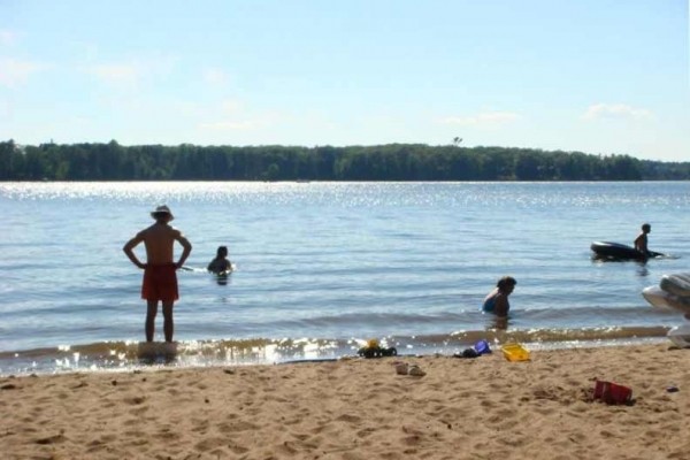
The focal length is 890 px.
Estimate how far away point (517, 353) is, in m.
9.688
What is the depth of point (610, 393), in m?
7.125
